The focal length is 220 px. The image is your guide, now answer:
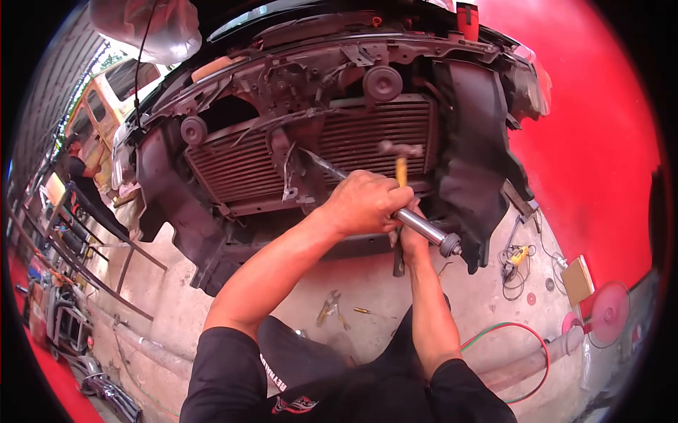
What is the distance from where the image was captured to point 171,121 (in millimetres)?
366

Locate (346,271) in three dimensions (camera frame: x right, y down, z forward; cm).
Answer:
(6.1, 28.9, 119.6)

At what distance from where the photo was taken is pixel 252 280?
27.5 centimetres

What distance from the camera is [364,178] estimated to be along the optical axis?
0.922ft

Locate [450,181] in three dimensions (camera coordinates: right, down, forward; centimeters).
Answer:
(27.4, -9.4, 46.3)

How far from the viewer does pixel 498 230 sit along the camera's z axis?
1.14m

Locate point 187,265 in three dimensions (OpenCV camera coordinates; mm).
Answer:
(-1179, 357, 1393)

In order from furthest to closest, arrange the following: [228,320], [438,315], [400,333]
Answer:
[400,333]
[438,315]
[228,320]

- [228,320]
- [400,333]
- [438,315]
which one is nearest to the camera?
[228,320]

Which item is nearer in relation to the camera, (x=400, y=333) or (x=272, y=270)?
(x=272, y=270)

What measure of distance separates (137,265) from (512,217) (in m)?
3.23

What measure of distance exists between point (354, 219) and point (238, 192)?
16.76 inches

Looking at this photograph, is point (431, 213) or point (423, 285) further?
point (431, 213)

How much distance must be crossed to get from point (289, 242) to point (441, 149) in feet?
1.40

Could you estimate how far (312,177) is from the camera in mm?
509

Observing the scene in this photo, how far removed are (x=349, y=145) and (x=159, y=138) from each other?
0.46 meters

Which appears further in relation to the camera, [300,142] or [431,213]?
[431,213]

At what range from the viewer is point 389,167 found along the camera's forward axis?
524 millimetres

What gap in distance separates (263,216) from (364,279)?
0.64 metres

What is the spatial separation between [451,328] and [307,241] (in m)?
0.34

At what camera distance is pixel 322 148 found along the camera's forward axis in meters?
0.47

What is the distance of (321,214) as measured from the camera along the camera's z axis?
31.2 cm

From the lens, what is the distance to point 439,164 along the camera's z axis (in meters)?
0.49
